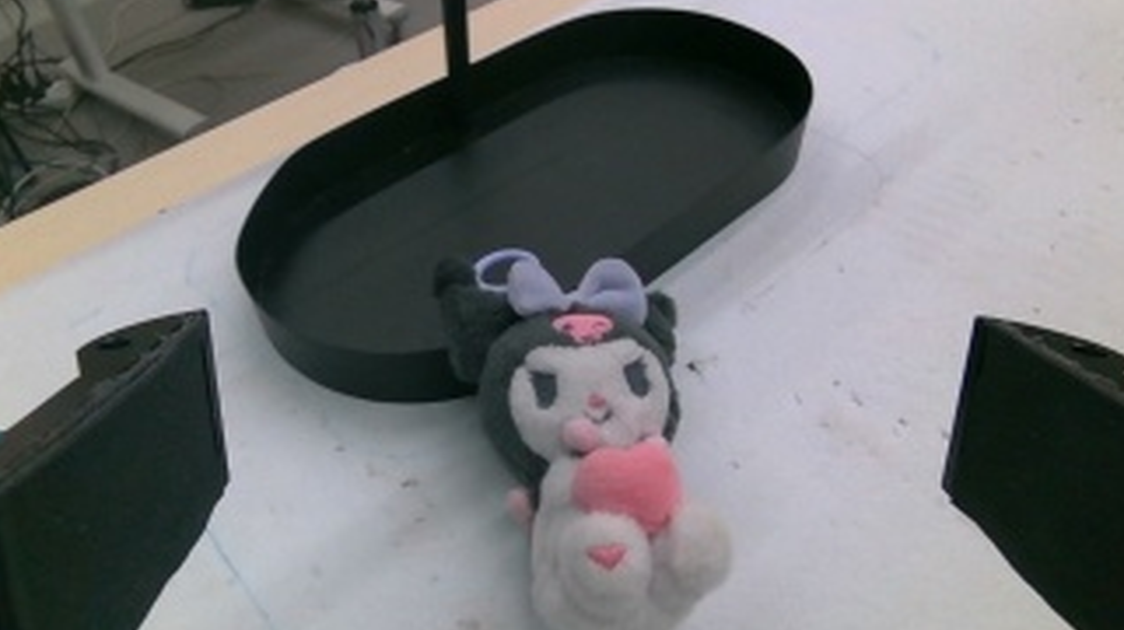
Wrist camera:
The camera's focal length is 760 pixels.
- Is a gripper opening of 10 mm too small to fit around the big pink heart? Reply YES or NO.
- YES
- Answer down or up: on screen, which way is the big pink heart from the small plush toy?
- down
